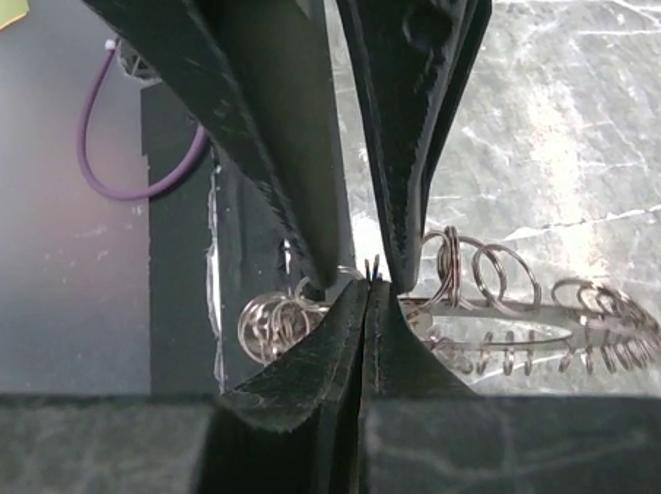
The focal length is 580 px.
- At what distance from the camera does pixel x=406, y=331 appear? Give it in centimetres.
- around 10.6 centimetres
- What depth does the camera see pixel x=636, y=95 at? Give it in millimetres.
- around 364 millimetres
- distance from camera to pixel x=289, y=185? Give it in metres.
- around 0.131 metres
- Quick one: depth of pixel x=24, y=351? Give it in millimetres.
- around 458 millimetres
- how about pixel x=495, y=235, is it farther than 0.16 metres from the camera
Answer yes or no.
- yes
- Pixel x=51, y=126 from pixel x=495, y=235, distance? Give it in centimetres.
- around 39.4 centimetres
